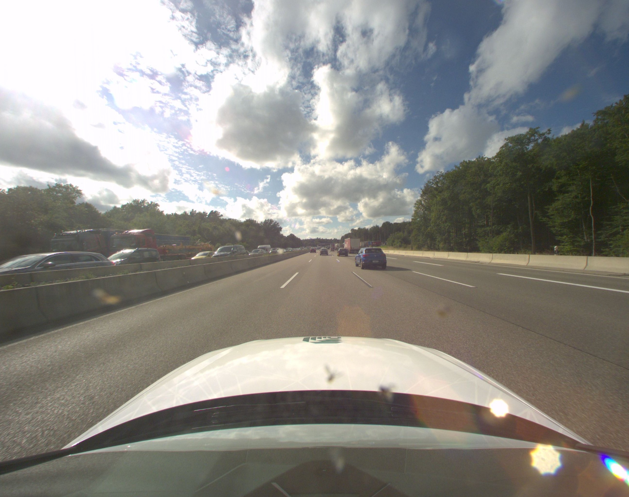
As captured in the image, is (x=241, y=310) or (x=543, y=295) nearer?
(x=241, y=310)

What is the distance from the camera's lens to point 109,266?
8203 millimetres

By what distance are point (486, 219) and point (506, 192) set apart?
7754 mm

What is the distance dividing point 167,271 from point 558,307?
12.2 meters

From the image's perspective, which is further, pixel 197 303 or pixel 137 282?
pixel 137 282

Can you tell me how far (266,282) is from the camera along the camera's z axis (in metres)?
10.8

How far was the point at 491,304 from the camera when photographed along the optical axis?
604cm

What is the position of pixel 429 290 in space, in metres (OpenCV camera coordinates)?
(3.75, 1.46, 7.97)

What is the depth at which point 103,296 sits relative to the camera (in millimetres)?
6469

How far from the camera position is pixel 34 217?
3049 centimetres

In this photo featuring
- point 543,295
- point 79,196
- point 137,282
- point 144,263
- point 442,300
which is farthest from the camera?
point 79,196

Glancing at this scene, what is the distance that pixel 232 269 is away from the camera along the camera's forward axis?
51.2ft

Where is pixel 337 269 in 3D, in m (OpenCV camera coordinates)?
(1.41, 1.60, 17.35)

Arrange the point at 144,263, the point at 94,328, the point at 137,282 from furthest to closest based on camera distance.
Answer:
the point at 144,263 → the point at 137,282 → the point at 94,328

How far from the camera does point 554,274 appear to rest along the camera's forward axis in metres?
12.0

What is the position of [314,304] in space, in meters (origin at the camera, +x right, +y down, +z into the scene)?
(-0.12, 1.55, 6.42)

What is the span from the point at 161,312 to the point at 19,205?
41.6 m

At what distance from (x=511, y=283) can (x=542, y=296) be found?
259cm

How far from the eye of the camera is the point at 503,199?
61.3 metres

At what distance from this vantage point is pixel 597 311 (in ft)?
17.1

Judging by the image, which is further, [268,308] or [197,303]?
[197,303]

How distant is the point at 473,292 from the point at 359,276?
547 centimetres

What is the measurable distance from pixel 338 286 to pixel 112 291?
721 cm
